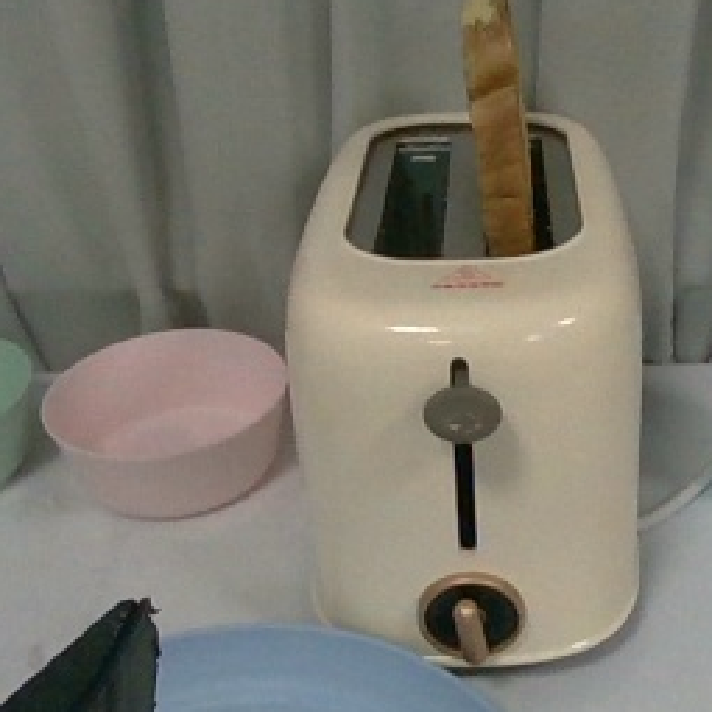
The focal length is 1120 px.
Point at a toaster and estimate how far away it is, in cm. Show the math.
Position in the image: (464, 383)
Edges: (291, 389), (640, 389)
Size in the image = 640 − 291 = 349 px
Physical size ≈ 12.2 cm
Depth = focal length × physical size / size in the image = 1120 × 12.2 / 349 = 39.2 cm
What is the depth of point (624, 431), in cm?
39.6
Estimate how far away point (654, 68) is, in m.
0.51
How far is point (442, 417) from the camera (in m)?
0.35
